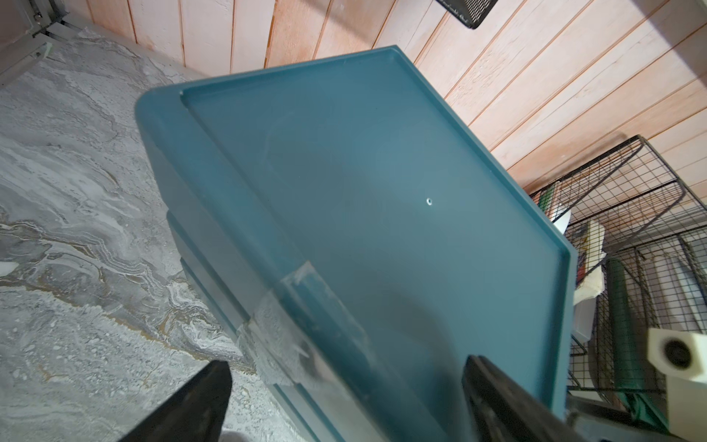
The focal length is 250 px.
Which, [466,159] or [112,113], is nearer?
[466,159]

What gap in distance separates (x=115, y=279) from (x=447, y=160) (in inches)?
12.30

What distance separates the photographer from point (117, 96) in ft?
1.031

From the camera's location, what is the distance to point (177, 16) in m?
0.346

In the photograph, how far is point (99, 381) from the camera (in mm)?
207

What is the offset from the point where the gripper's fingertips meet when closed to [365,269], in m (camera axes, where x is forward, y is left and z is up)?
(0.003, -0.007, 0.034)

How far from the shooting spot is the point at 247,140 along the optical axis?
10.0 centimetres

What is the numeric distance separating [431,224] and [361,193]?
4.2cm

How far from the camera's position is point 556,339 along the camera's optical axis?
130 millimetres

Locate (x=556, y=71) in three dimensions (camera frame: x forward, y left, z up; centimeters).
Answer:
(35.6, -30.2, 20.9)

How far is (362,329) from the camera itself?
8.5 cm

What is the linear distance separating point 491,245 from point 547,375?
63 mm

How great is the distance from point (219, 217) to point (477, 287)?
4.71 inches

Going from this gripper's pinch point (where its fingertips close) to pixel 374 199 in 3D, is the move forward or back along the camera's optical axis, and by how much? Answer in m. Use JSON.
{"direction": "forward", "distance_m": 0.025}

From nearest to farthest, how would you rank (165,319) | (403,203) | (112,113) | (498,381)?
(498,381) → (403,203) → (165,319) → (112,113)

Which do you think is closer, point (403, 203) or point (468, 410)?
point (468, 410)

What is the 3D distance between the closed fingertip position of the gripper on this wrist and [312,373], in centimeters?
1.5

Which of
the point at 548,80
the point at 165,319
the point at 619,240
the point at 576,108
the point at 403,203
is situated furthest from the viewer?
the point at 619,240

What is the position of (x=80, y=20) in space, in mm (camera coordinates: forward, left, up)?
(353, 381, 276)

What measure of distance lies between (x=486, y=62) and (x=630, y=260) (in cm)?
45.6

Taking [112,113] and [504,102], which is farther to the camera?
[504,102]

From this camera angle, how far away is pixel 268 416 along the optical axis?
24.5 centimetres

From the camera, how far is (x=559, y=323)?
137mm

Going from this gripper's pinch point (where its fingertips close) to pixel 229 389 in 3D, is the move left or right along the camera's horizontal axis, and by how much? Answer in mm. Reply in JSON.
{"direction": "left", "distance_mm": 46}

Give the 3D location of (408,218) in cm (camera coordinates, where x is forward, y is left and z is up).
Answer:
(12.4, -3.1, 0.3)

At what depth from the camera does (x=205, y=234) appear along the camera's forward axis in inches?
4.21
